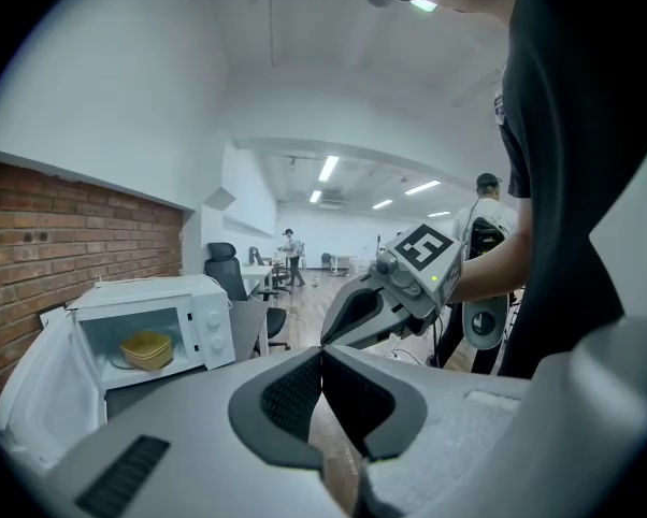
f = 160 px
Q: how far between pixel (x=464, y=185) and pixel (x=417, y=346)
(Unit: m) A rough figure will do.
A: 2.3 meters
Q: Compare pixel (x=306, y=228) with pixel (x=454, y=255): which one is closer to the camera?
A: Pixel (x=454, y=255)
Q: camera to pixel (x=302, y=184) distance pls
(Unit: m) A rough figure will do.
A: 4.7 meters
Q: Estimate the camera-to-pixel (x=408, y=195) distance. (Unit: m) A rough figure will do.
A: 4.5 meters
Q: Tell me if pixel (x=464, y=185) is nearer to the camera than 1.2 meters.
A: No
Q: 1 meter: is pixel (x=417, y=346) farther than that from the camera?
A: Yes
